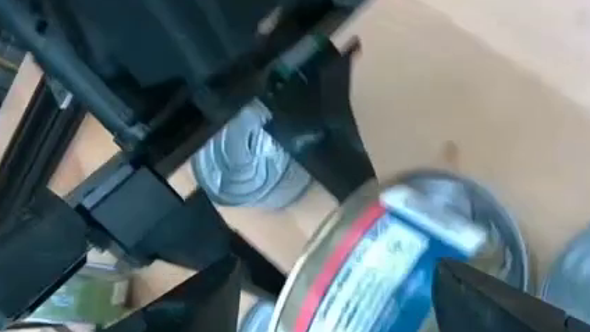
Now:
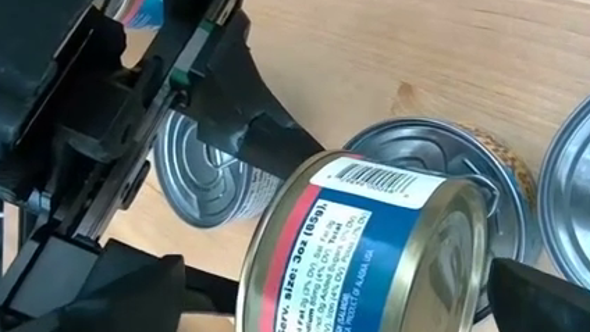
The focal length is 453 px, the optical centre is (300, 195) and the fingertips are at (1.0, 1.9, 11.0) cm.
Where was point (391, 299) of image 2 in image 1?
[422, 331]
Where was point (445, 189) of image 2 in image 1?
[489, 242]
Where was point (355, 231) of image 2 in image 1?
[412, 250]
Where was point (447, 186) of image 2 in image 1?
[490, 240]
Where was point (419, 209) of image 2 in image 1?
[467, 250]
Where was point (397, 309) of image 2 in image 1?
out of view
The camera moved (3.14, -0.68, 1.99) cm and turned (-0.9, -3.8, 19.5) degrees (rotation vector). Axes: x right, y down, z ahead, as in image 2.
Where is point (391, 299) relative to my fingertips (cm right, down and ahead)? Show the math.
Match in image 1: (422, 331)
Lens distortion: small
Corrected for the turn = (422, 331) rotated by (0.9, 3.8, -19.5) degrees = (492, 272)
Parallax in x = 492 - 391 = 101 px
Pixels from centre = 492 - 300 = 192 px
Depth = (focal length * move right - pixels from centre * move ahead) / parallax = (453 * 3.14 - 192 * 1.99) / 101 = (1422.42 - 382.08) / 101 = 1040.34 / 101 = 10.3 cm
Right of the camera = (x - centre x) * depth / focal length = (391 - 300) * 10.3 / 453 = 2.1 cm
Down from the camera = (y - centre y) * depth / focal length = (299 - 195) * 10.3 / 453 = 2.4 cm
From the fingertips = (right, down, depth) - fingertips = (2.1, 2.4, 10.3) - (1.0, 1.9, 11.0) = (1.1, 0.5, -0.7) cm
Between the fingers? yes
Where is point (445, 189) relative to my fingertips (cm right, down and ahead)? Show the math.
Match in image 1: (489, 242)
Lens distortion: small
Corrected for the turn = (489, 242) rotated by (0.9, 3.8, -19.5) degrees = (529, 163)
Parallax in x = 529 - 445 = 84 px
Pixels from centre = 529 - 300 = 229 px
Depth = (focal length * move right - pixels from centre * move ahead) / parallax = (453 * 3.14 - 229 * 1.99) / 84 = (1422.42 - 455.71) / 84 = 966.71 / 84 = 11.5 cm
Right of the camera = (x - centre x) * depth / focal length = (445 - 300) * 11.5 / 453 = 3.7 cm
Down from the camera = (y - centre y) * depth / focal length = (189 - 195) * 11.5 / 453 = -0.2 cm
From the fingertips = (right, down, depth) - fingertips = (3.7, -0.2, 11.5) - (1.0, 1.9, 11.0) = (2.7, -2.1, 0.5) cm
Between the fingers? maybe
